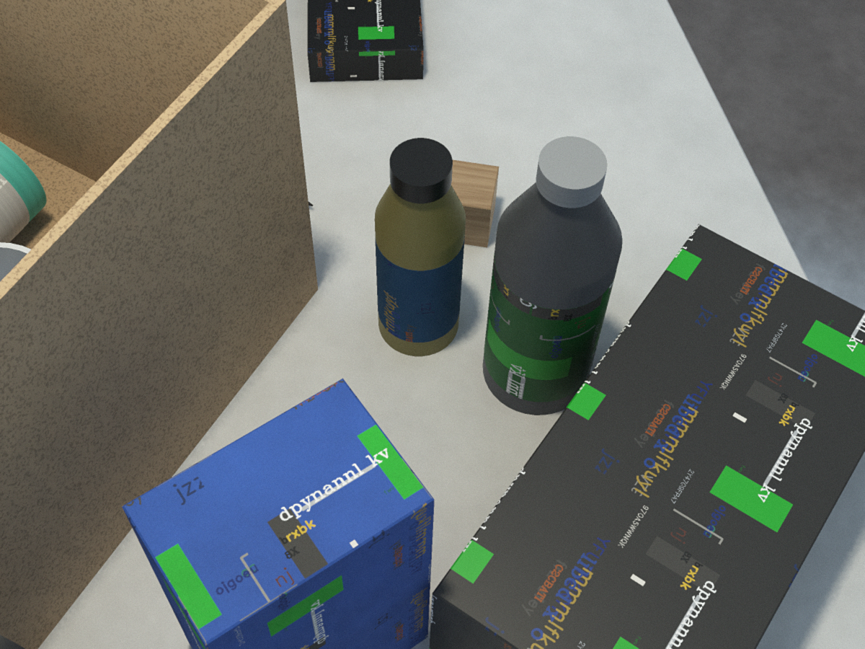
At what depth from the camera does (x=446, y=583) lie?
1.667 ft

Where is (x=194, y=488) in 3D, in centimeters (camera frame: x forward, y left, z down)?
(44.6, 8.9, 6.1)

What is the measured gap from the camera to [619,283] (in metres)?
0.700

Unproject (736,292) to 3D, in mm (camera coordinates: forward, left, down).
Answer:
(592, -151, -16)

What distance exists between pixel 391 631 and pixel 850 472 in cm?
22.0

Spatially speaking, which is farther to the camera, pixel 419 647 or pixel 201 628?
pixel 419 647

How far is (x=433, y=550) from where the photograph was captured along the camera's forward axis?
608mm

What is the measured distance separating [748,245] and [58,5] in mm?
412

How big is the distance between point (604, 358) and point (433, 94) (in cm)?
27.9

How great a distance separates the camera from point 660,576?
51.1 centimetres

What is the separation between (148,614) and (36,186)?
0.835 feet

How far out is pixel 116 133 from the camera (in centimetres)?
66.9

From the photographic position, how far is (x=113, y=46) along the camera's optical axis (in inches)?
23.65

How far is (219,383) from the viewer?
2.060ft

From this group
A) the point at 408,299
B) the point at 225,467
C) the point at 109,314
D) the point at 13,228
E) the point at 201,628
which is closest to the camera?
the point at 201,628

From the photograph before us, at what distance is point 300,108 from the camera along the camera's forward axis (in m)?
0.769

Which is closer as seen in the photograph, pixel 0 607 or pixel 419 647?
pixel 0 607
